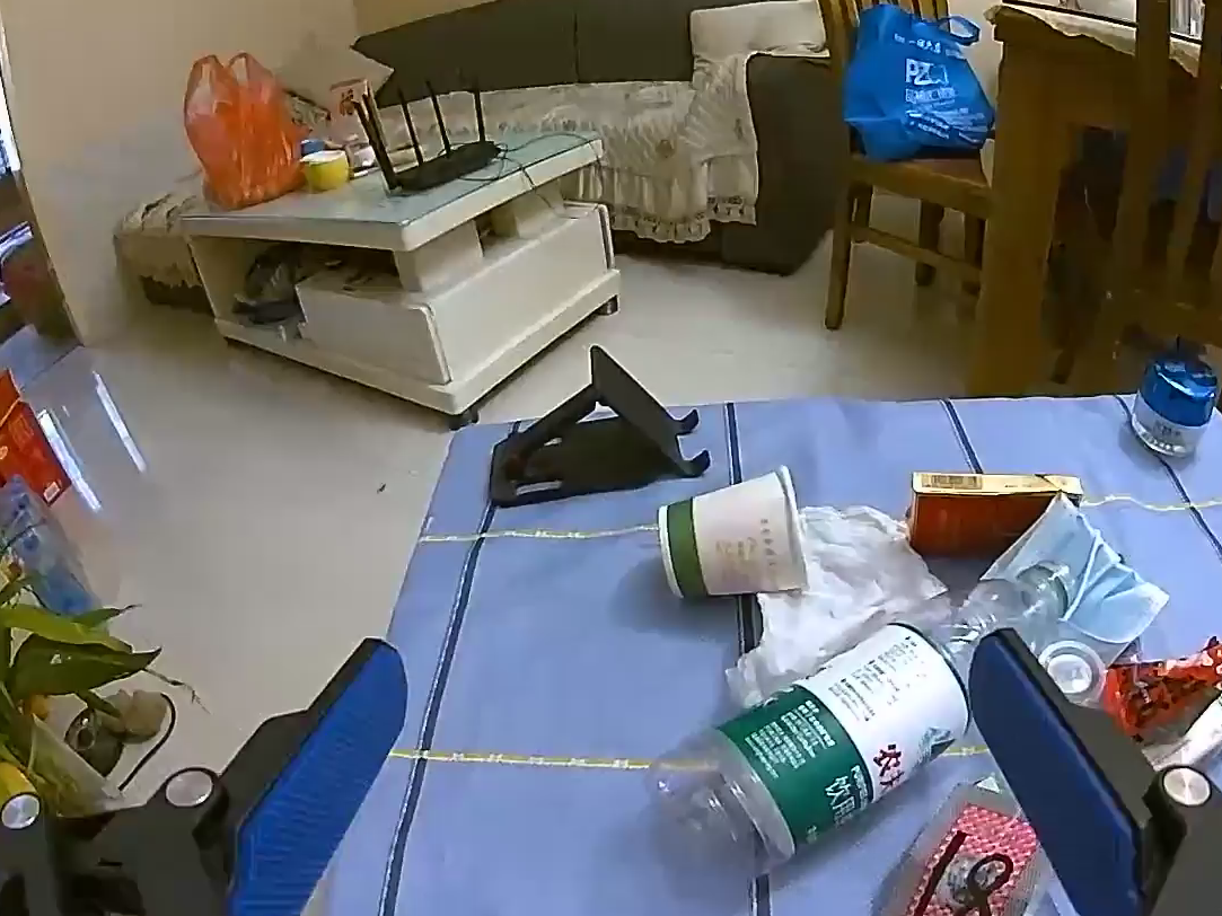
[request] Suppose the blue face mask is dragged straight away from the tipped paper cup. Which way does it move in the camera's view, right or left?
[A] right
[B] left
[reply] [A] right
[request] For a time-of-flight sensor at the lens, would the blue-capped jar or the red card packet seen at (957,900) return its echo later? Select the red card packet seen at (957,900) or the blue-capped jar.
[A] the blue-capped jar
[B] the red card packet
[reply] [A] the blue-capped jar
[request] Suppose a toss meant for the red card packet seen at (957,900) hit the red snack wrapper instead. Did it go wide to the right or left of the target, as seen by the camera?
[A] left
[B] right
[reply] [B] right
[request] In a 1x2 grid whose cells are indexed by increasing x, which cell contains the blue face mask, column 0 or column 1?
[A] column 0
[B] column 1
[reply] [B] column 1
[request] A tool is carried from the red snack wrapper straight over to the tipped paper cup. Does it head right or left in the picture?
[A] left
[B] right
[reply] [A] left
